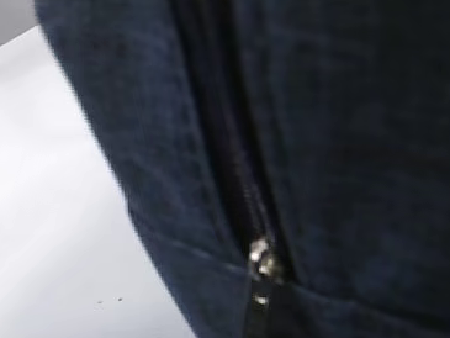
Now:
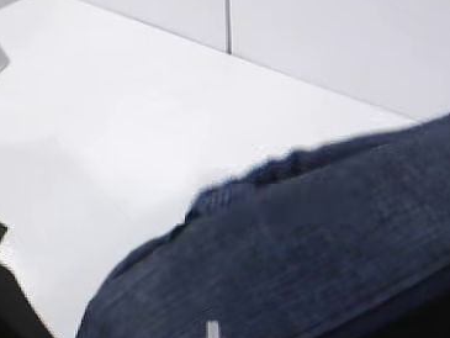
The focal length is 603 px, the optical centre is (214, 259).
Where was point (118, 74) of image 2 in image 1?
out of view
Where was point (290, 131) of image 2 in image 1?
out of view
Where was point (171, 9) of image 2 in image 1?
out of view
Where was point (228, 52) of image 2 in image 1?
out of view
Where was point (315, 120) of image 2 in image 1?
out of view
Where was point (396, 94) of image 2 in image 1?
out of view
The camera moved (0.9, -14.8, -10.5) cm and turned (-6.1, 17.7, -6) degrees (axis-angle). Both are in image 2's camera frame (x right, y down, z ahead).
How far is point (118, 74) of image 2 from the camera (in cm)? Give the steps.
In image 1: out of view, so can't triangulate
Depth by eye ~ 63.9 cm
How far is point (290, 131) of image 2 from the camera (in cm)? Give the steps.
In image 1: out of view, so can't triangulate
Depth by eye ~ 55.5 cm
